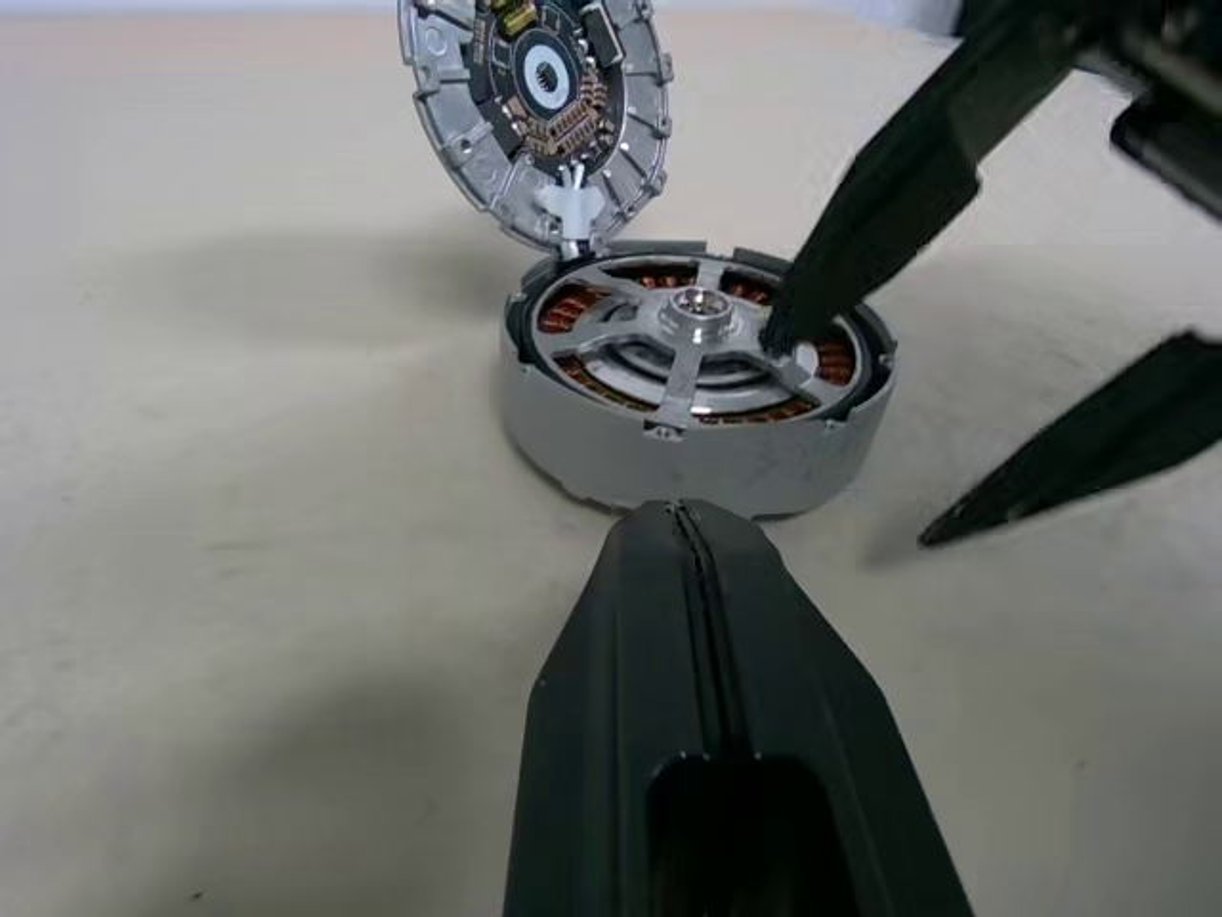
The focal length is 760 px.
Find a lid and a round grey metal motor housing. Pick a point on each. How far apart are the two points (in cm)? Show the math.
Lid: at (541, 96), depth ≈ 19.6 cm
Round grey metal motor housing: at (642, 392), depth ≈ 15.8 cm
Difference across the image ≈ 8.5 cm
Depth difference = 19.6 - 15.8 = 3.8 cm
Total distance = √(difference across the image² + depth difference²) = √(8.5² + 3.8²) = 9.3 cm
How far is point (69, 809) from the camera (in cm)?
10.8
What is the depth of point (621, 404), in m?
0.153
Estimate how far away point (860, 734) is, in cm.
6.2
